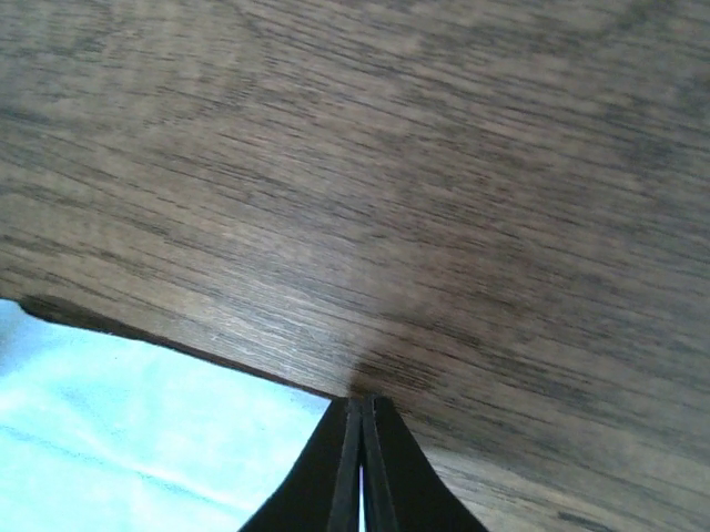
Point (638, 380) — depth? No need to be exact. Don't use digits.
eight centimetres
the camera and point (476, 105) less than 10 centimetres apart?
yes
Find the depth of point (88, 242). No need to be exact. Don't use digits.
ten centimetres
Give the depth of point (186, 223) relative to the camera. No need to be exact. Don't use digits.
ten centimetres
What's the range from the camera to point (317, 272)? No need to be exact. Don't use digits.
nine centimetres
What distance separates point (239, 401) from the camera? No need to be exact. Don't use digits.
ten centimetres
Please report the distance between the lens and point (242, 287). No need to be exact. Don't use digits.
ten centimetres
